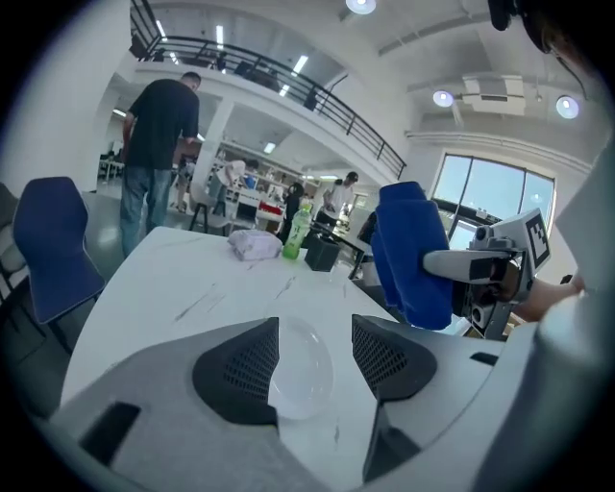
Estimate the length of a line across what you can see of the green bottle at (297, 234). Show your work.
Physical size ≈ 20.9 cm
Endpoints: (290, 257), (307, 203)
Size in pixels = √((307 - 290)² + (257 - 203)²) = 57 px
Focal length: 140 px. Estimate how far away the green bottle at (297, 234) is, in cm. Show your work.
Depth = focal length × physical size / size in pixels = 140 × 20.9 / 57 = 51.3 cm
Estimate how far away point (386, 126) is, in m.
3.557
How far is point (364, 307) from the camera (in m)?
0.426
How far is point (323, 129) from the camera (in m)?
2.616
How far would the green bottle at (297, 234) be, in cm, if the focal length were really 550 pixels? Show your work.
Depth = focal length × physical size / size in pixels = 550 × 20.9 / 57 = 201.7 cm
